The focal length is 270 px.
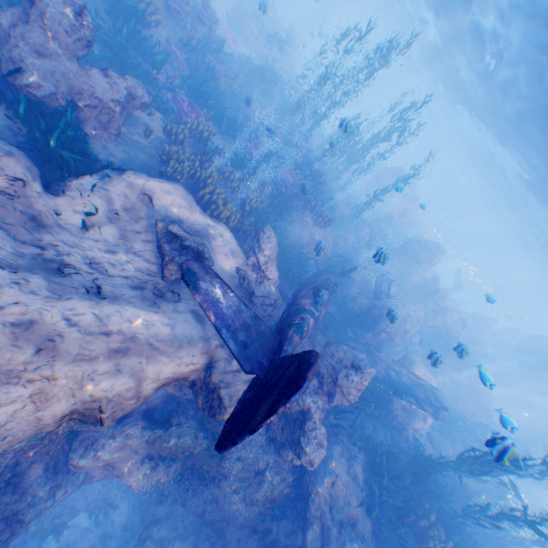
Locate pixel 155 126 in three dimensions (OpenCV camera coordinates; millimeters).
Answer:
(-4179, -5205, 9656)

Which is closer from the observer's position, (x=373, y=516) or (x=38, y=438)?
(x=38, y=438)

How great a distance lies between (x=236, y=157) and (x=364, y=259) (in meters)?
12.0

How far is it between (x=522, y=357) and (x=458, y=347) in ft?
93.4

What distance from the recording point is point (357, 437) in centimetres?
955

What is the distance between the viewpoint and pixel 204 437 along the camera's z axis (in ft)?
24.6

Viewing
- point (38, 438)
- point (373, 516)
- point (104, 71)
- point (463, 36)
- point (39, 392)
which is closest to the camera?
point (39, 392)

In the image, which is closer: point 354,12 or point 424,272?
point 424,272

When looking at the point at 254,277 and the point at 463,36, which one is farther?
the point at 463,36

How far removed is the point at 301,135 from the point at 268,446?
530 inches

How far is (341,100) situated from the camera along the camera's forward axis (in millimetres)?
17234

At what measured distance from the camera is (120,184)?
666 centimetres

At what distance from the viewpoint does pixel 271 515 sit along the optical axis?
27.9 ft

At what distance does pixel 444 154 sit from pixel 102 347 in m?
77.1

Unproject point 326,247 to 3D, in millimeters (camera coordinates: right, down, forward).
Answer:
(2686, -1376, 13977)

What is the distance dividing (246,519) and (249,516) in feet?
0.47

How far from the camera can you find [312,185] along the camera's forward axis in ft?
49.8

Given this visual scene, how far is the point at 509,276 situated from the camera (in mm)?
53531

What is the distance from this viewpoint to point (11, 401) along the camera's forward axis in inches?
147

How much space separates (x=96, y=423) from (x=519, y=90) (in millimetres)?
25864

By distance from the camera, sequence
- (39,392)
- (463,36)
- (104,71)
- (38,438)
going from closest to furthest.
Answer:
1. (39,392)
2. (38,438)
3. (104,71)
4. (463,36)

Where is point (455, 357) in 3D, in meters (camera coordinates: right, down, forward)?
(13.80, 6.36, 20.88)

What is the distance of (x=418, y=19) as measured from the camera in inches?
1033
